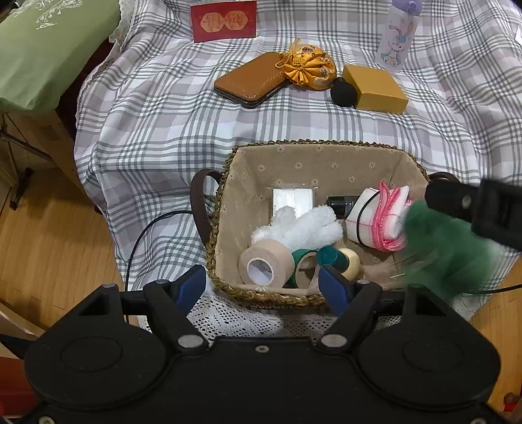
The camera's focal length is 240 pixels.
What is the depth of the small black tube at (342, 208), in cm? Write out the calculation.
Actual span ~ 3.0 cm
Edge pixels: (342, 196), (342, 219)
Span in pixels = 219 - 196 = 23 px
Distance = focal length * actual span / span in pixels = 240 * 3.0 / 23 = 31.3 cm
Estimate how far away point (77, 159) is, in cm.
30.0
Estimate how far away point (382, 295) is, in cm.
8.7
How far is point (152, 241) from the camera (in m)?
0.312
